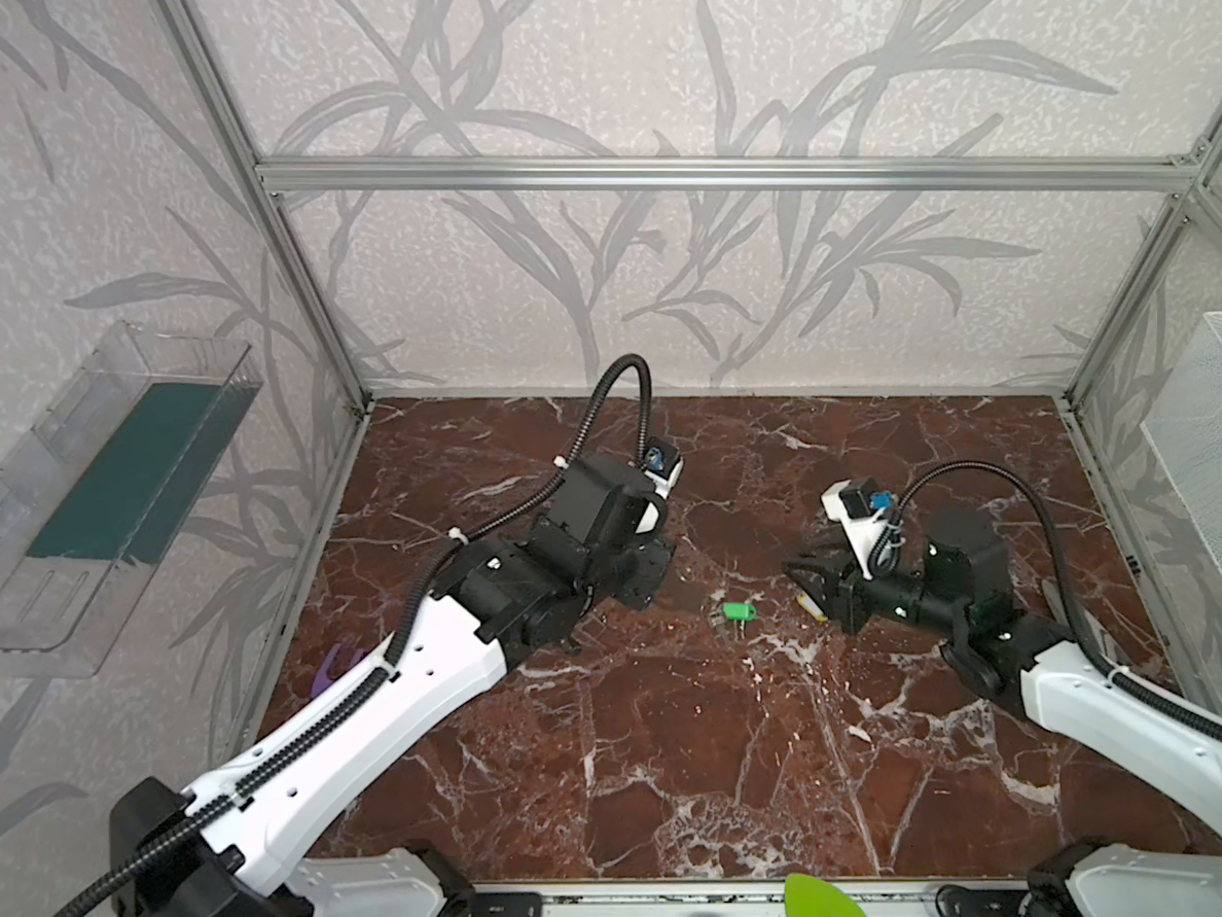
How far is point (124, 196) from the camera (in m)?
0.772
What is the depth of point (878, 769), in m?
0.865
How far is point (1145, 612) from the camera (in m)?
0.999
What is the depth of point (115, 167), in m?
0.758
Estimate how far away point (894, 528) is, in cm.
70.8
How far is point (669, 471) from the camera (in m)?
0.667
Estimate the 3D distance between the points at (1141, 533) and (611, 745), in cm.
83.5
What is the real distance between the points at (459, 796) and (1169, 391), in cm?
93.5
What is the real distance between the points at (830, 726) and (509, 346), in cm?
74.1
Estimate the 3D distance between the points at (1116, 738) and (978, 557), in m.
0.161
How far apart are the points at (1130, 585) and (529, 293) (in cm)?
94.1
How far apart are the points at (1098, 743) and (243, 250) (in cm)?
107.8
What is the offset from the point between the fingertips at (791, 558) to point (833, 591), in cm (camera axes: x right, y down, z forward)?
3.2, 2.3, -7.1
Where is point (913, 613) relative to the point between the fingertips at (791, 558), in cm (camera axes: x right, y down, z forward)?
10.0, 3.8, -10.9
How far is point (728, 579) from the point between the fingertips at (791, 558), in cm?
22.0
